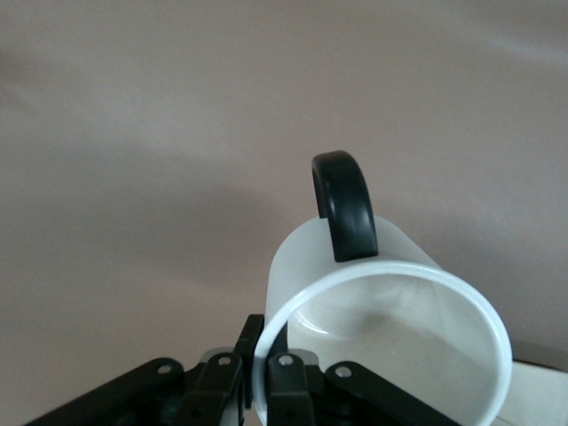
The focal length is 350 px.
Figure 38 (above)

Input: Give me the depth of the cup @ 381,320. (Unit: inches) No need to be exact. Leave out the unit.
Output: 8
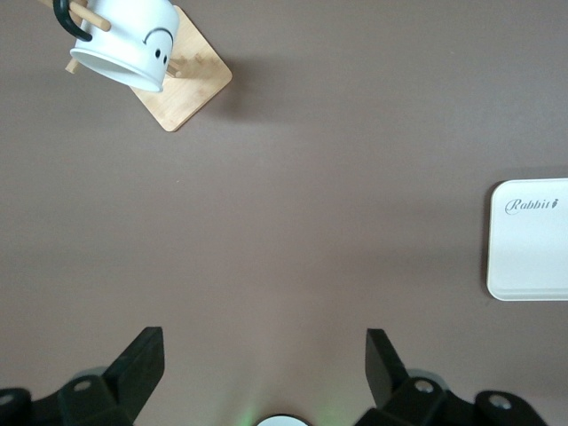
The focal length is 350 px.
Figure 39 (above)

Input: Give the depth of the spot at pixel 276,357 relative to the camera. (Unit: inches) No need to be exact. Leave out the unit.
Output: 27
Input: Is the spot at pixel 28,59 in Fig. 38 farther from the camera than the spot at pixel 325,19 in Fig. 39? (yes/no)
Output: No.
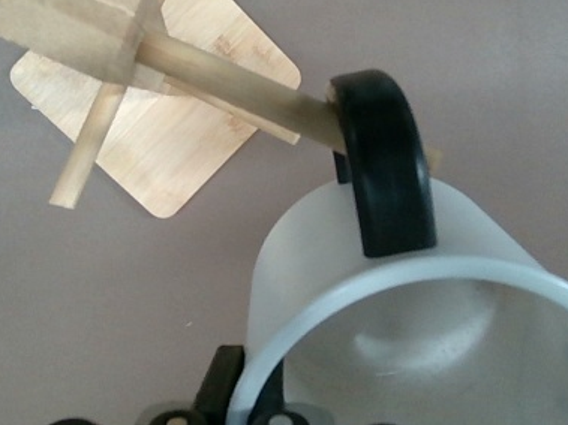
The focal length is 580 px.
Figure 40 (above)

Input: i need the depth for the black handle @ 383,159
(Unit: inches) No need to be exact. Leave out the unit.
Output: 5
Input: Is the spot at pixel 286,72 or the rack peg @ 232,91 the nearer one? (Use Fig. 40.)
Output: rack peg @ 232,91
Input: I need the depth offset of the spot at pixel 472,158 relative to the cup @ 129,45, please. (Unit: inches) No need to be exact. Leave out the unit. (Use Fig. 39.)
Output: 10
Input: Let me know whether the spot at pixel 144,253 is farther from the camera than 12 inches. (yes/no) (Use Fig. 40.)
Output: Yes.
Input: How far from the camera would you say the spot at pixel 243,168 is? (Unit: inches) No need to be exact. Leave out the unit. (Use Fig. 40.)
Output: 18
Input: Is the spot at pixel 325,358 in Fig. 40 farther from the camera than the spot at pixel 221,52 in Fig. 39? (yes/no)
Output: No.
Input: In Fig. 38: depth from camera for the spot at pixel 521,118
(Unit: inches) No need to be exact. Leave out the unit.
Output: 14
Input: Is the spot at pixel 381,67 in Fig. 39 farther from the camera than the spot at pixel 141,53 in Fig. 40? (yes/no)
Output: Yes.
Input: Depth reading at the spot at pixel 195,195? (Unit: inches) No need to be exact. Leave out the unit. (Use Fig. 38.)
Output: 15
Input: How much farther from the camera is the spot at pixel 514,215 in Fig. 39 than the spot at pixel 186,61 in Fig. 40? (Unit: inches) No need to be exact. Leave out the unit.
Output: 17
